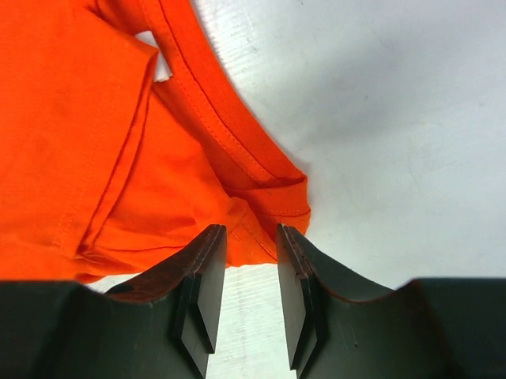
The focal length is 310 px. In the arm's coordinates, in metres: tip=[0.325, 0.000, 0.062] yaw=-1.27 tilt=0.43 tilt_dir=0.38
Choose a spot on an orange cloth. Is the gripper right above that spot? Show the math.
Orange cloth: at (120, 162)
Spot straight below the gripper: (249, 179)
Error right in the image ~ -0.081 m
Error up in the image ~ 0.013 m
Image right, in the arm's axes = (cos(yaw), sin(yaw)) = (cos(-1.27), sin(-1.27)) = (0.296, -0.955)
Image up, in the arm's axes = (-sin(yaw), cos(yaw)) = (0.955, 0.296)
Move = error right * image right + error up * image up = -0.081 * (0.296, -0.955) + 0.013 * (0.955, 0.296) = (-0.012, 0.081) m
Target = tip + move = (0.325, 0.000) + (-0.012, 0.081) = (0.313, 0.081) m
Length of the move = sqrt((-0.012)**2 + 0.081**2) = 0.082 m
Lined up (within 0.02 m)? 0.082 >= 0.02, so no
